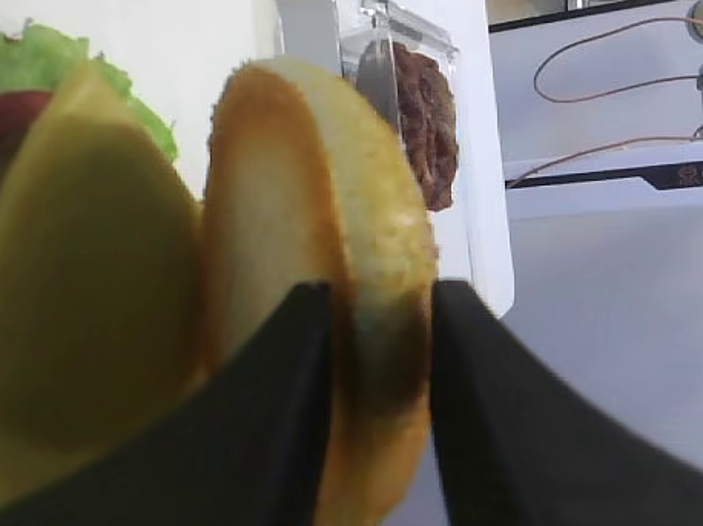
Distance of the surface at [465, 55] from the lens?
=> Around 25.1 in
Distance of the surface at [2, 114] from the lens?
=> Around 5.9 in
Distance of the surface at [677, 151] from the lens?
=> Around 44.1 in
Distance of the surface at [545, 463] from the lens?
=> Around 2.7 in
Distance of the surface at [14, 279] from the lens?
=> Around 5.2 in
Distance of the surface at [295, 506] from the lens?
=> Around 3.4 in
